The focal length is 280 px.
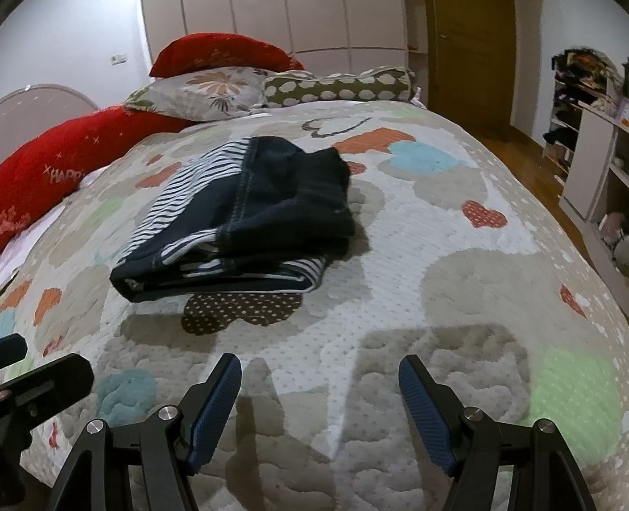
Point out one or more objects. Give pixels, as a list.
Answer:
- wooden door [470, 48]

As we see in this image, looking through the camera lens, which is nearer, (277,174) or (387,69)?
(277,174)

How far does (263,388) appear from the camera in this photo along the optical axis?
119mm

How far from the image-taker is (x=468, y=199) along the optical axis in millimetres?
231

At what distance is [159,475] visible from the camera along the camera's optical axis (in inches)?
1.68

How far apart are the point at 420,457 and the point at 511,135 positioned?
3.202 meters

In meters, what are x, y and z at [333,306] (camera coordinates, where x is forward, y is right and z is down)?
(0.155, 0.011, 0.029)

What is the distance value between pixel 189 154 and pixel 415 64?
2.564 metres

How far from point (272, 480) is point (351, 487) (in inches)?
1.34

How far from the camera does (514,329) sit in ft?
0.410

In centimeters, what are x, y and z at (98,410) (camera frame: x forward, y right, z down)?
(11.2, -14.0, 9.3)

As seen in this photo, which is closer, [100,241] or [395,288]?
[395,288]

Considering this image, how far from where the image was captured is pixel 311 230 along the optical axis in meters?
0.155

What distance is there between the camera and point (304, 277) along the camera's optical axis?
0.556 feet

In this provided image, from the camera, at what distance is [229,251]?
0.145 m

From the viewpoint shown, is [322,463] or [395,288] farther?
[395,288]

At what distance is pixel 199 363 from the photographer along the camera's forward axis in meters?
0.131

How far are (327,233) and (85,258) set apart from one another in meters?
0.301
